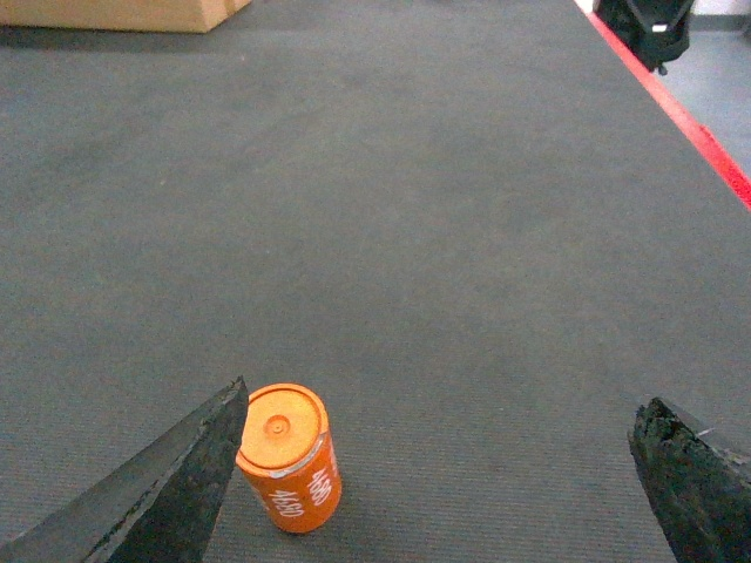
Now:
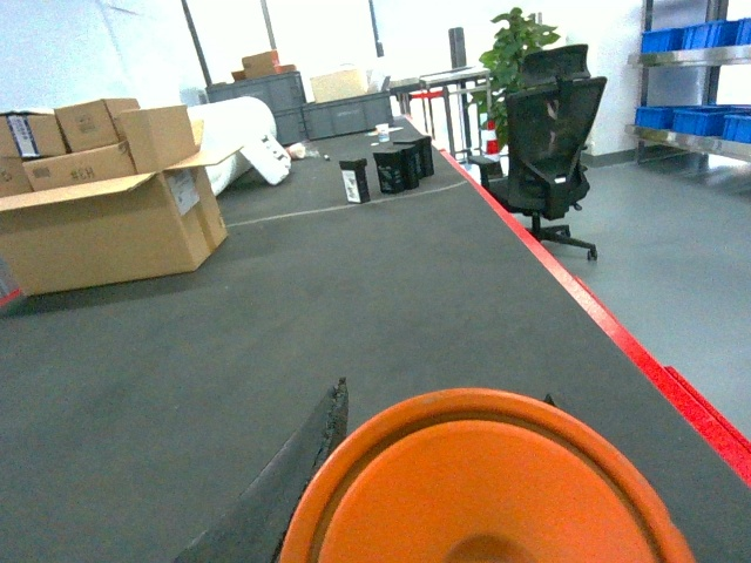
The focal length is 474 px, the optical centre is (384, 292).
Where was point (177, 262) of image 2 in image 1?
[185, 17]
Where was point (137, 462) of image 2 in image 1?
[105, 237]
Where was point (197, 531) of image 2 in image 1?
[170, 334]
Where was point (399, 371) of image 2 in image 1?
[456, 191]
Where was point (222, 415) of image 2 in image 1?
[219, 202]
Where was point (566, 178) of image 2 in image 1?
[666, 28]
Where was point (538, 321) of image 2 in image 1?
[646, 167]
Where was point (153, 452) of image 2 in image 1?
[126, 228]
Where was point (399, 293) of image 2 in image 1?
[464, 102]
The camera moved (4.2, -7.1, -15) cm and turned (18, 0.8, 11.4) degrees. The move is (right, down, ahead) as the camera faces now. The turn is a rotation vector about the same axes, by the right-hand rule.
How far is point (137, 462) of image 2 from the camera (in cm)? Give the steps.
Same point in image 1: (105, 237)
Lens distortion: small
Corrected for the turn = (105, 237) rotated by (-18, -0.8, -11.4) degrees = (96, 447)
Parallax in x = 96 - 137 = -41 px
Pixels from centre = 96 - 384 = -288 px
Depth = (focal length × move right - pixels from centre × move ahead) / parallax = (474 × 4.2 - (-288) × (-15)) / (-41) = (1990.8 - 4320) / (-41) = -2329.2 / (-41) = 56.8 cm
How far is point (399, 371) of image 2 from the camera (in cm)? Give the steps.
Same point in image 1: (456, 191)
Lens distortion: small
Corrected for the turn = (456, 191) rotated by (-18, -0.8, -11.4) degrees = (442, 329)
Parallax in x = 442 - 399 = 43 px
Pixels from centre = 442 - 384 = 58 px
Depth = (focal length × move right - pixels from centre × move ahead) / parallax = (474 × 4.2 - 58 × (-15)) / 43 = (1990.8 - (-870)) / 43 = 2860.8 / 43 = 66.5 cm
